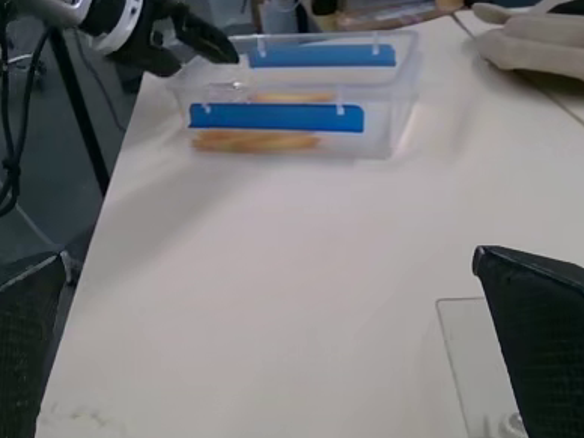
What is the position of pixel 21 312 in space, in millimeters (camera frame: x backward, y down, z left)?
(-78, 13, 37)

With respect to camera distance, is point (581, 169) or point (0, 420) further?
point (581, 169)

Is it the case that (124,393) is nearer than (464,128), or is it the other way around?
(124,393)

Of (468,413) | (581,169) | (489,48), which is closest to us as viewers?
(468,413)

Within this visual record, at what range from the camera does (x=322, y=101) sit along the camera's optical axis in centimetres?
45.0

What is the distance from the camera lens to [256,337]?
0.326 metres

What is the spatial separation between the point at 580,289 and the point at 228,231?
35.2 cm

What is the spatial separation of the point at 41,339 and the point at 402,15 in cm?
116.2

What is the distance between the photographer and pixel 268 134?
0.481 meters

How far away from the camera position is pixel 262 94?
0.463 metres

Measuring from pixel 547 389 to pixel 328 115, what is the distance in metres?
0.383

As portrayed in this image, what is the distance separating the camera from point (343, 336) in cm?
31.8

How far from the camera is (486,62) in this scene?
0.608m

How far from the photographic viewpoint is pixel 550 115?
0.503 metres

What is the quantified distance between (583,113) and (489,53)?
4.16 inches

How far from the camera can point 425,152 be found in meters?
0.477

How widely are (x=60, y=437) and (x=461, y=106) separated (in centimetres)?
41.9

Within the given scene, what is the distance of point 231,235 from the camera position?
0.413 meters

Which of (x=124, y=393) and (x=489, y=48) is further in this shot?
(x=489, y=48)

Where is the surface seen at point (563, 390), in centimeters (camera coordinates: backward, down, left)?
(-7.9, 2.2, -3.5)

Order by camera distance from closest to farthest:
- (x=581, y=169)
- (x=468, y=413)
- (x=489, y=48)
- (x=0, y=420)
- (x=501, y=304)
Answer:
(x=0, y=420), (x=501, y=304), (x=468, y=413), (x=581, y=169), (x=489, y=48)

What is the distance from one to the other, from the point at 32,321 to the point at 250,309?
268mm

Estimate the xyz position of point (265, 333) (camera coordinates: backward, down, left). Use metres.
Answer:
(-0.328, 0.063, 0.015)
